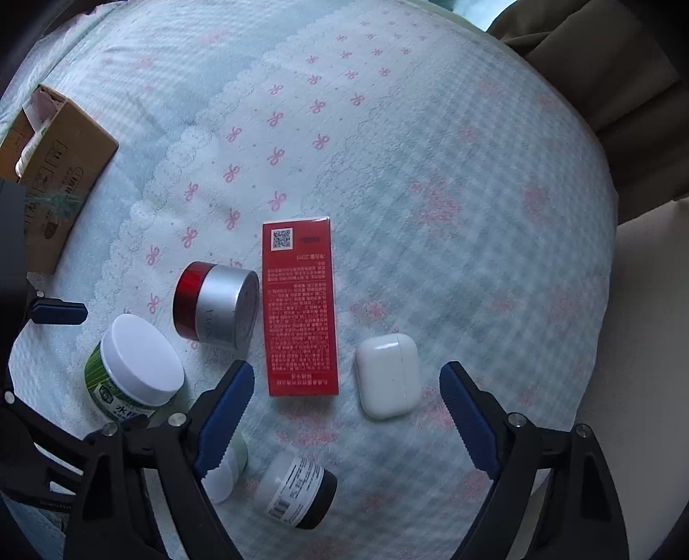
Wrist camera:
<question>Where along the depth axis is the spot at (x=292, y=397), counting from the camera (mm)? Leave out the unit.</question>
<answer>181</answer>
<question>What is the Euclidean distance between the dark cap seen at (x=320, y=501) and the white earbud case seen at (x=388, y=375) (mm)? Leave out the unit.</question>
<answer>99</answer>
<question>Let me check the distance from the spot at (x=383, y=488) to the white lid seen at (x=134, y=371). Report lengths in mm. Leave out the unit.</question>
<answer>207</answer>
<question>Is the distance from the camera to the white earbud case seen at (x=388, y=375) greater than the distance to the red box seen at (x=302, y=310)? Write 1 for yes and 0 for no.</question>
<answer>1</answer>
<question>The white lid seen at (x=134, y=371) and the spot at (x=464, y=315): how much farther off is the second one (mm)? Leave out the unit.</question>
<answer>76</answer>
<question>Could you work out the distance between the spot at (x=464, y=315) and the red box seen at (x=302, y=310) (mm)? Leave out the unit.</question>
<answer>126</answer>
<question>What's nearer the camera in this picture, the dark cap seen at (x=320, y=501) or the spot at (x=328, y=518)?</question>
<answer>dark cap seen at (x=320, y=501)</answer>
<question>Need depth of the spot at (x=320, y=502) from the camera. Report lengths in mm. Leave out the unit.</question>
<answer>131</answer>
